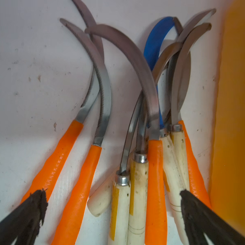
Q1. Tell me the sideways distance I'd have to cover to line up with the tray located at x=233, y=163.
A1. Right by 0.151 metres.

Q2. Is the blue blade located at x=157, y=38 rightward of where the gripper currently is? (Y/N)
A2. Y.

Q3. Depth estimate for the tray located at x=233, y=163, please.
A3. Approx. 0.165 metres.

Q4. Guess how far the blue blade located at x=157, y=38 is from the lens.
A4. Approx. 0.192 metres.

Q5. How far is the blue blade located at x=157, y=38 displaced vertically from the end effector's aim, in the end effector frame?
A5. Up by 0.098 metres.

